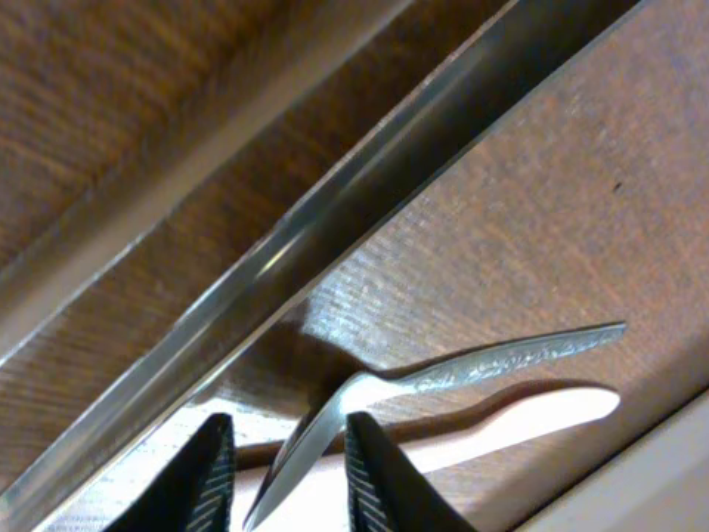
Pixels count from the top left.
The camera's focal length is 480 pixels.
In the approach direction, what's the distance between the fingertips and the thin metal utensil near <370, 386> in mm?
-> 19 mm
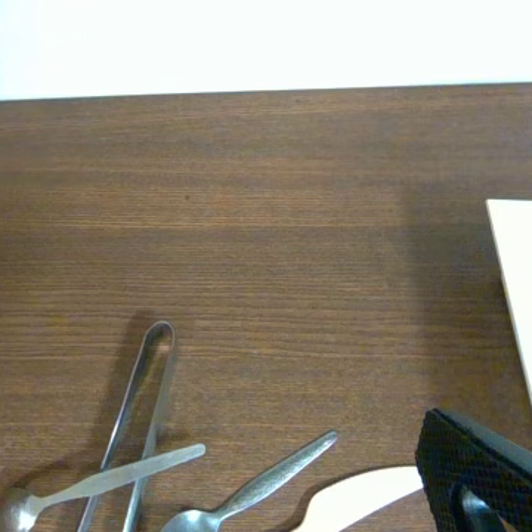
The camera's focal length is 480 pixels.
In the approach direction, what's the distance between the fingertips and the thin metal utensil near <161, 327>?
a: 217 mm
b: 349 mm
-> a
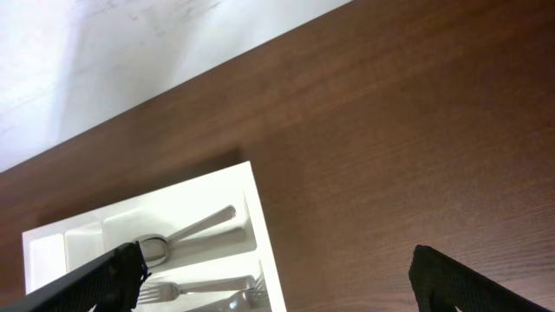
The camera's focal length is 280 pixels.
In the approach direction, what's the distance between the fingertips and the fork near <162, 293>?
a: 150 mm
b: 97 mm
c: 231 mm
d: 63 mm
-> c
